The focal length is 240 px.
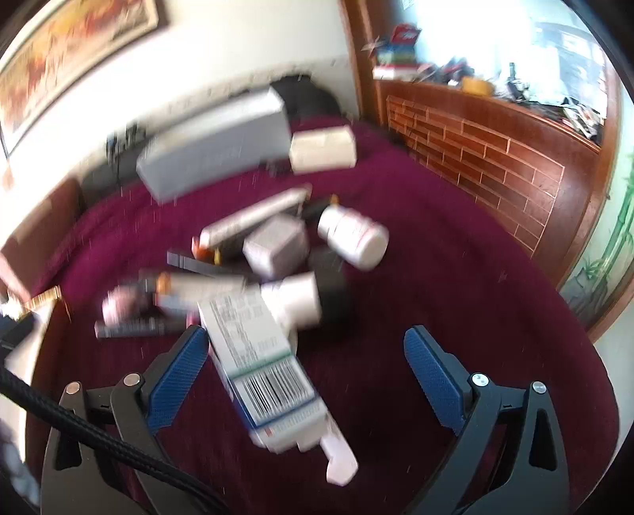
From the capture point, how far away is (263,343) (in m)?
0.109

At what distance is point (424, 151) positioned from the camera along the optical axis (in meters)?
0.886

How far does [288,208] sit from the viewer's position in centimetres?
25.3

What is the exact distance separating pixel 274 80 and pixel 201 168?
1382 mm

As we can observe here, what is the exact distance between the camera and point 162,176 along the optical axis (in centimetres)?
37.1

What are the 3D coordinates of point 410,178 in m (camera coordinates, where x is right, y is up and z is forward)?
(0.143, 0.110, 0.296)

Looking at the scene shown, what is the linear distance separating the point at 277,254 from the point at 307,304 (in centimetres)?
6.4

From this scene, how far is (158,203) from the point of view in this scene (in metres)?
0.412

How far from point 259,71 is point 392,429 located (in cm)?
178.2

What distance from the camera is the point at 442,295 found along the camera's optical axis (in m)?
0.168

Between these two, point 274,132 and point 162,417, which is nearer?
point 162,417

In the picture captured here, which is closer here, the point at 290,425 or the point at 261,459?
the point at 290,425

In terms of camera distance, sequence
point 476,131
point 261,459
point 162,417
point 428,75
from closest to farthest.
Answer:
1. point 162,417
2. point 261,459
3. point 476,131
4. point 428,75

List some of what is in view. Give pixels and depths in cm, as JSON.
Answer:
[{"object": "white barcoded carton", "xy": [262, 365], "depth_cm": 10.2}]

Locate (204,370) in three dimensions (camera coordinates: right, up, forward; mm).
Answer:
(-78, -84, 161)

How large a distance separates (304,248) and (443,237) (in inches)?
5.37

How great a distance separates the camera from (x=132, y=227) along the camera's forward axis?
370 mm

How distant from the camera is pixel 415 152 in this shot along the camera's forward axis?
96.0 cm
